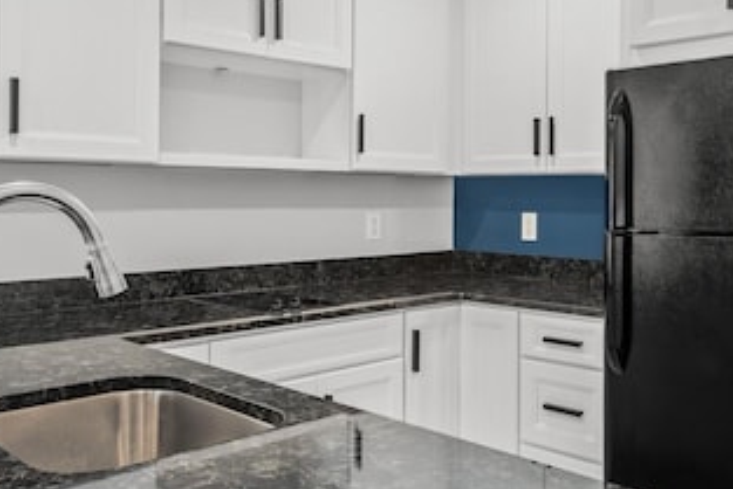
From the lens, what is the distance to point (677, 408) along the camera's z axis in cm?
223

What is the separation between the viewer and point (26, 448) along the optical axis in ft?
5.02

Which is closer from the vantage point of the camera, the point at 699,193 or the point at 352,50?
the point at 699,193

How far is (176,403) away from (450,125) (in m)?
2.17

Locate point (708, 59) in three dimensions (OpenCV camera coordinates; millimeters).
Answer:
(890, -481, 2110)

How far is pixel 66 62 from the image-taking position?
2421mm

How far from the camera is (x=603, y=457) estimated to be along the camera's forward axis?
265cm

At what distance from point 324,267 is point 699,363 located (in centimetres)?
165

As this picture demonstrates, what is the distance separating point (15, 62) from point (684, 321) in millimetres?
1904

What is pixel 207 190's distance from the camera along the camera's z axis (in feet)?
10.2

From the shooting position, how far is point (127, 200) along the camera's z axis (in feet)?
9.52

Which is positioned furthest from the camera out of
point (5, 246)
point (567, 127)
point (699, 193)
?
point (567, 127)

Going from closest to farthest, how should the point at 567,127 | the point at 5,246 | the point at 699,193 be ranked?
the point at 699,193, the point at 5,246, the point at 567,127

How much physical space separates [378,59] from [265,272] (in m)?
0.91

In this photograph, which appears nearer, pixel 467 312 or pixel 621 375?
pixel 621 375

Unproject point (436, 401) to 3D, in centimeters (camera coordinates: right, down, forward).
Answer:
(26, 56, 307)

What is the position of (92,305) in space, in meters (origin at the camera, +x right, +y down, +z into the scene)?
(-0.85, 0.18, 2.77)

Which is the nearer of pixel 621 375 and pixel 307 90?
pixel 621 375

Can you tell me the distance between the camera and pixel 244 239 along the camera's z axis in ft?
10.6

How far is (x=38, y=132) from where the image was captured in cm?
238

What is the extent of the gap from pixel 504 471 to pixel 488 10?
265 centimetres

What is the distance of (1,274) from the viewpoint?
2632 millimetres

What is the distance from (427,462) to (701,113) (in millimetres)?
1422
